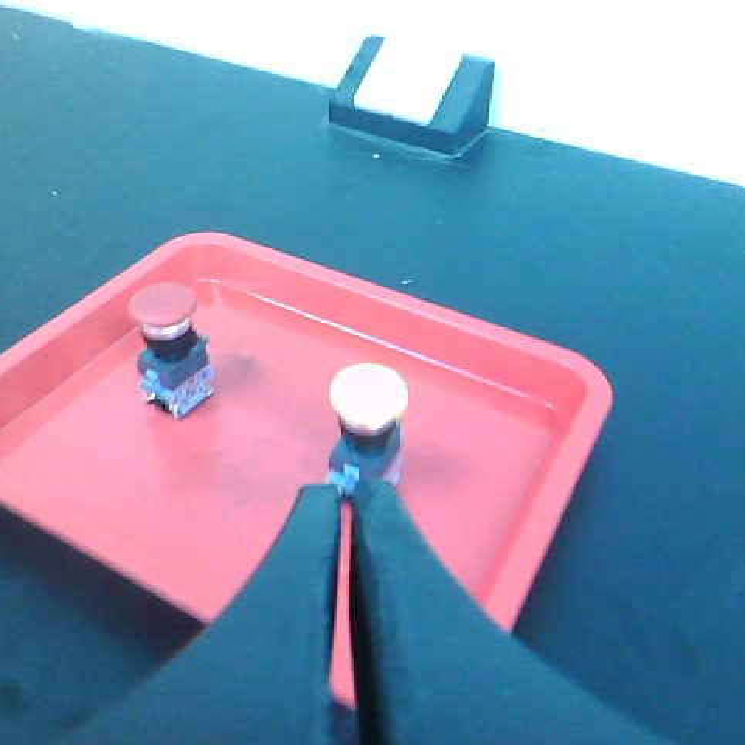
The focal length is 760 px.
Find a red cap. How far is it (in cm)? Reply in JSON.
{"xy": [165, 303], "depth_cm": 43.1}
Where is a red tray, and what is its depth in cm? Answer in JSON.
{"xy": [179, 503], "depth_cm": 41.7}
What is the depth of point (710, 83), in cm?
68.5
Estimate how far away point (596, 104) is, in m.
0.747
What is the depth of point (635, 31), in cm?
69.2
